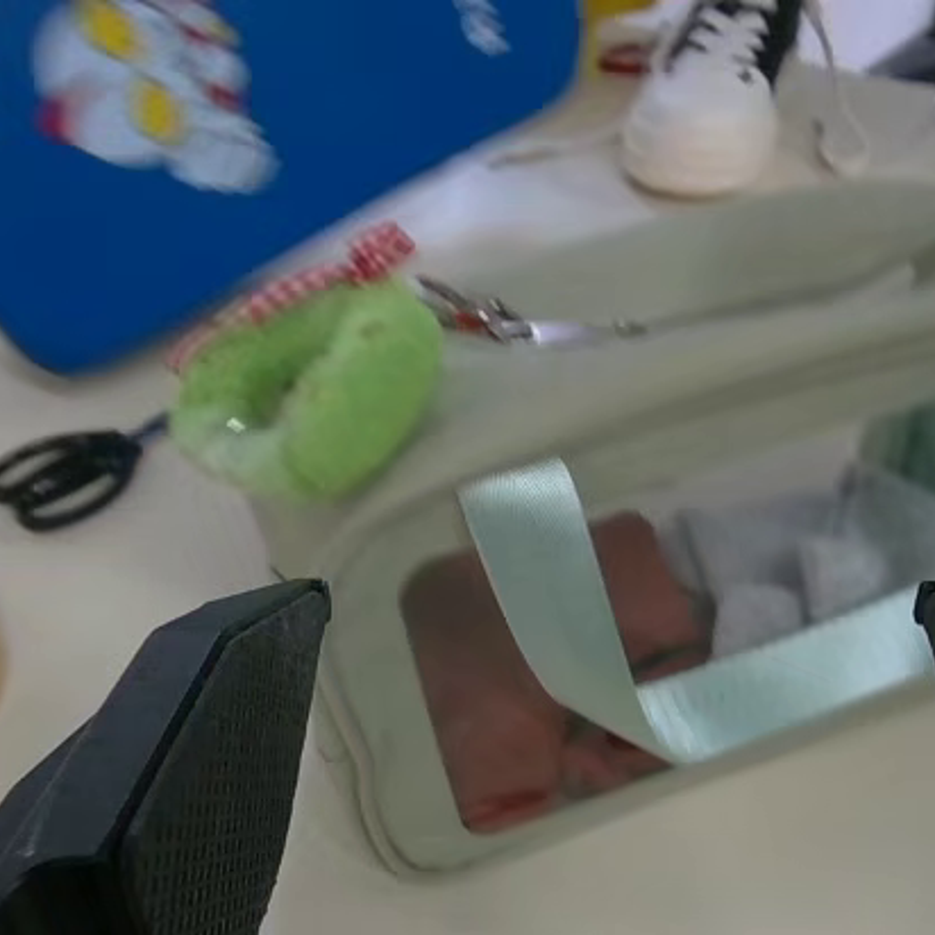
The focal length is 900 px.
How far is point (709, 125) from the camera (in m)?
0.565
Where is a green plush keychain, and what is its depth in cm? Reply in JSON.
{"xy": [302, 402], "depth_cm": 17.3}
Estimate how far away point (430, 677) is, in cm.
21.7
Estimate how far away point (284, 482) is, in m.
0.176
